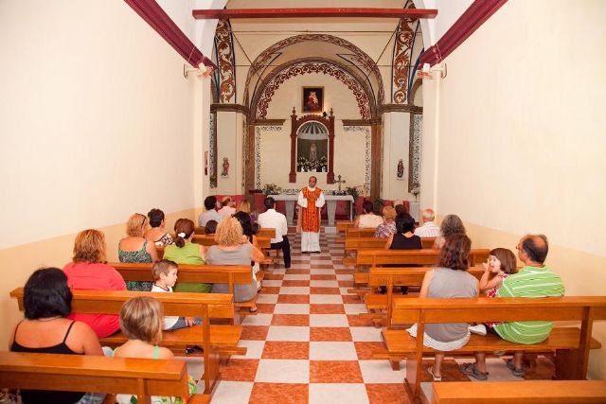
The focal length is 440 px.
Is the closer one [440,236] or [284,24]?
[440,236]

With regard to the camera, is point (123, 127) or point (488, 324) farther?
point (123, 127)

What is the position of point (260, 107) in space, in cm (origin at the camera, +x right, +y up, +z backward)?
(-142, 319, -1480)

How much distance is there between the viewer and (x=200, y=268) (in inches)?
146

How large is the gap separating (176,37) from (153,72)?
972mm

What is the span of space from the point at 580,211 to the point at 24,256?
4.15 meters

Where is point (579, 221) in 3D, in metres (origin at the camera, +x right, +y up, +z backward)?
(2.12, -0.15, -3.36)

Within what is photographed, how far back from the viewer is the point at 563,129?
357cm

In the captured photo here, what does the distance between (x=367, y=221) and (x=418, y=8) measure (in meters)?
3.61

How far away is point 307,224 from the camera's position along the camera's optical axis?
8.82m

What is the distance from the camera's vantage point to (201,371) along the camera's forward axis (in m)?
3.42

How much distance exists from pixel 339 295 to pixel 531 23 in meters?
3.70

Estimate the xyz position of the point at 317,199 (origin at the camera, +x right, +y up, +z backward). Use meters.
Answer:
(0.30, 0.06, -8.96)

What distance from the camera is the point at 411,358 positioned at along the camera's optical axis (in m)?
3.06

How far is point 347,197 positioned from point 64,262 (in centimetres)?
926

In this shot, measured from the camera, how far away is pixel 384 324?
14.7 feet

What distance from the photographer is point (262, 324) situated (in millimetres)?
4562

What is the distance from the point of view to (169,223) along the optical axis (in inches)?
250

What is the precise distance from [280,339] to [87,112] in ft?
9.15

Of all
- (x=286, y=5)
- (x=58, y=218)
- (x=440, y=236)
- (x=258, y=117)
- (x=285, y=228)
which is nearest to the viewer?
(x=58, y=218)

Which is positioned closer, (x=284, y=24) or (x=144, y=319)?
(x=144, y=319)

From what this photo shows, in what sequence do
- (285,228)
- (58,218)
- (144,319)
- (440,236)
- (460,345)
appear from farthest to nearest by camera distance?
(285,228) > (440,236) > (58,218) > (460,345) > (144,319)

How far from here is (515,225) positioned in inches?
173
